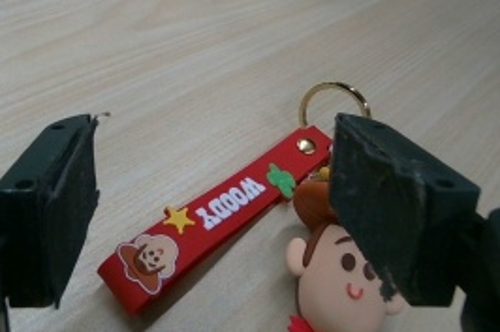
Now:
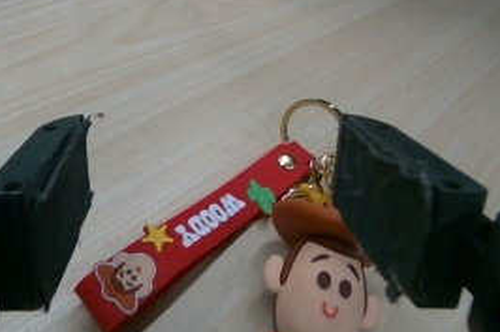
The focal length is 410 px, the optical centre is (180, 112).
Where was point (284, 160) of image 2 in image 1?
[303, 144]
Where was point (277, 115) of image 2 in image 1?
[295, 100]
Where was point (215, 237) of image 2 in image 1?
[235, 220]
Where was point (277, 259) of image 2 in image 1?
[299, 242]
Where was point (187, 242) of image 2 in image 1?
[208, 225]
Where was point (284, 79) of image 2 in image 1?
[301, 64]
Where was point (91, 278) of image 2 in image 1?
[114, 259]
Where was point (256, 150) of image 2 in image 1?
[274, 135]
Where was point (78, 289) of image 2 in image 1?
[100, 270]
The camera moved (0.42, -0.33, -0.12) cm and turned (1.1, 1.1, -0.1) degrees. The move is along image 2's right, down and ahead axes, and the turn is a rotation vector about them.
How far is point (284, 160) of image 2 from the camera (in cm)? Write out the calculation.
Same point in image 1: (303, 144)
Lens distortion: small
Without the rotation = (303, 144) rotated by (-1.1, -1.1, 0.1) degrees = (295, 152)
Disparity in x = 295 − 284 = 11 px
Pixels from centre = 295 − 180 = 115 px
Depth = (focal length × move right − pixels from centre × move ahead) ÷ disparity = (410 × 0.42 − 115 × (-0.12)) ÷ 11 = (172.2 − (-13.8)) ÷ 11 = 186 ÷ 11 = 16.9 cm
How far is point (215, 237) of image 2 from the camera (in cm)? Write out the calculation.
Same point in image 1: (235, 220)
Lens distortion: small
Without the rotation = (235, 220) rotated by (-1.1, -1.1, 0.1) degrees = (227, 228)
Disparity in x = 227 − 215 = 12 px
Pixels from centre = 227 − 180 = 47 px
Depth = (focal length × move right − pixels from centre × move ahead) ÷ disparity = (410 × 0.42 − 47 × (-0.12)) ÷ 12 = (172.2 − (-5.64)) ÷ 12 = 177.84 ÷ 12 = 14.8 cm
